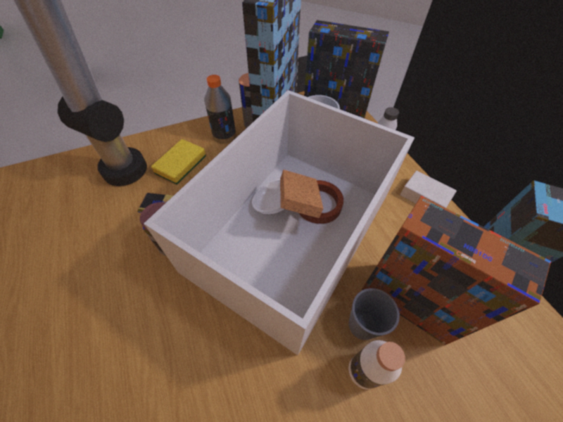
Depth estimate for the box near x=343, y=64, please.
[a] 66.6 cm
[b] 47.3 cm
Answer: [a] 66.6 cm
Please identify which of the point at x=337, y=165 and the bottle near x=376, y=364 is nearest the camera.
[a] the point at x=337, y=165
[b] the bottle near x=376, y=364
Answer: [b] the bottle near x=376, y=364
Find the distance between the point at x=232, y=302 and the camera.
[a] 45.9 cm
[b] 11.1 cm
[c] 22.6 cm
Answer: [a] 45.9 cm
